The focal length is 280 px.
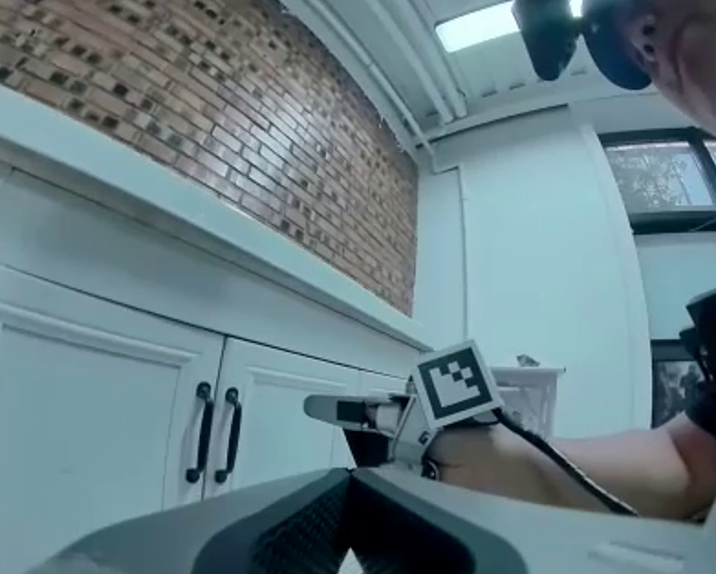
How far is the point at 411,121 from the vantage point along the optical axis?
1.944m

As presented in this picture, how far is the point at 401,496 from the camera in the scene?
0.074m

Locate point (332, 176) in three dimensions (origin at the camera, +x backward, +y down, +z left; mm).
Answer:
(-1298, -530, 117)

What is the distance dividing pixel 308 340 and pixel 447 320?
4.432ft

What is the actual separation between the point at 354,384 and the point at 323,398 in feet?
0.831

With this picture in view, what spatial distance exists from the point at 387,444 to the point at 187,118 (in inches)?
40.98

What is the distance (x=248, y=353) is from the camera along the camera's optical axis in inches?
13.72

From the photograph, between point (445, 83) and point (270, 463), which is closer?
point (270, 463)

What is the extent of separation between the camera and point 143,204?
23.4 centimetres

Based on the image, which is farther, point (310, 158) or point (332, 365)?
point (310, 158)

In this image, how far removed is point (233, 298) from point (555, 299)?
1.589 m

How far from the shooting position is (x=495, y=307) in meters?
1.512

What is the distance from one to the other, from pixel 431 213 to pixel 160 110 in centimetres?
173.3

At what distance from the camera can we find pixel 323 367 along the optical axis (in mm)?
458

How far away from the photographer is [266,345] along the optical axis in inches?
15.05

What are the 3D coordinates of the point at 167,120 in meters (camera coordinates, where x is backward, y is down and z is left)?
(-0.690, -0.535, 0.569)

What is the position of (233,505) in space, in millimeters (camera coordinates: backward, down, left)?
(-64, 66, 38)

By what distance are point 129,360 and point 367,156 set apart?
1623 millimetres

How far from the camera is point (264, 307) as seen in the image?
38.1cm

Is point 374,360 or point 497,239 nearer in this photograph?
point 374,360

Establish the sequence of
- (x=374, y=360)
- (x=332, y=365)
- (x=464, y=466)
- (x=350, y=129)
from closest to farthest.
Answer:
1. (x=464, y=466)
2. (x=332, y=365)
3. (x=374, y=360)
4. (x=350, y=129)

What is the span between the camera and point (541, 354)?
50.48 inches

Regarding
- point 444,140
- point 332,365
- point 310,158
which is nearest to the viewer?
point 332,365
